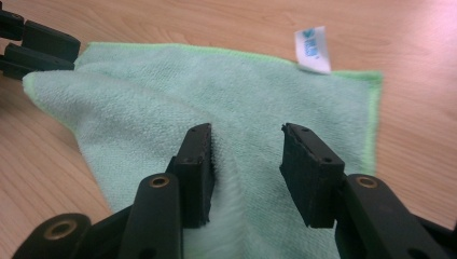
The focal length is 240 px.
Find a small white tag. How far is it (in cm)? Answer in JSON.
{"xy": [314, 51], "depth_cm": 17.8}
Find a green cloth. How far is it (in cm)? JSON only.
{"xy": [226, 97], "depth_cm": 16.5}
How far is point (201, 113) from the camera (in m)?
0.137
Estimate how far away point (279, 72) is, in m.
0.171
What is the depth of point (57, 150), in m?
0.163
